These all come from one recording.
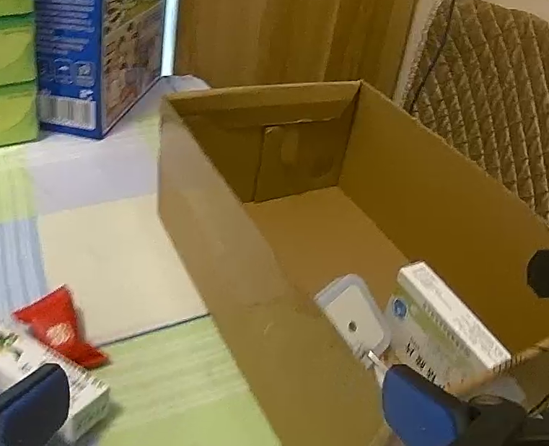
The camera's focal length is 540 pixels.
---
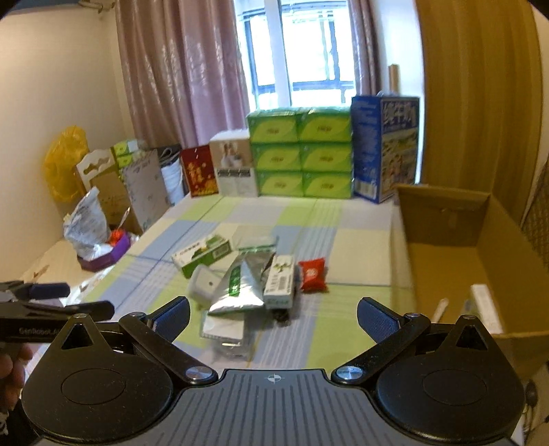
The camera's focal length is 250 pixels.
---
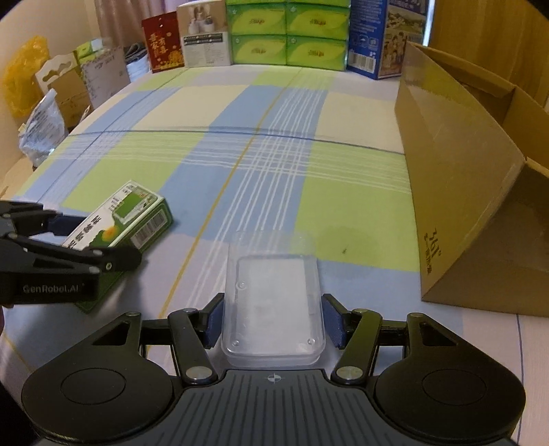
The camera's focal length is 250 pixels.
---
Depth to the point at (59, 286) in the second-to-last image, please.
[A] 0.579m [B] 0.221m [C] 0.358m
[B]
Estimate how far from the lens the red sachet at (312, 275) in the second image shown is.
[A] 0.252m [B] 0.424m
[B]
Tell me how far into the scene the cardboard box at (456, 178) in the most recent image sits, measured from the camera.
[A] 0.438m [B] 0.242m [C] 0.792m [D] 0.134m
[D]
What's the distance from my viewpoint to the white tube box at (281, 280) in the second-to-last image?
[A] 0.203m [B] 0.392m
[B]
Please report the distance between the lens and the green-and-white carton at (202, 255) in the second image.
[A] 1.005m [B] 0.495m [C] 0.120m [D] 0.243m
[B]
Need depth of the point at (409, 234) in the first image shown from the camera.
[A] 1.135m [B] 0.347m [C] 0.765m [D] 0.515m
[D]
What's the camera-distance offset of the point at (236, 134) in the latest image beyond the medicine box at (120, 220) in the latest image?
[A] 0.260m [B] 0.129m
[B]
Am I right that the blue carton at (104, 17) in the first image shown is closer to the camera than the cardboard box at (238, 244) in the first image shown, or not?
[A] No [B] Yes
[A]
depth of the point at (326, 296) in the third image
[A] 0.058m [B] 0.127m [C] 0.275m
[B]
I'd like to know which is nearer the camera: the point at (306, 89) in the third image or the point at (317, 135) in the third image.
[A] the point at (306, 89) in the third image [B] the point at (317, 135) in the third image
[B]
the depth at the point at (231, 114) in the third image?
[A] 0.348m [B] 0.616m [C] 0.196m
[A]
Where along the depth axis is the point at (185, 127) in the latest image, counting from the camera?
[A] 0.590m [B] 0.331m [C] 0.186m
[B]
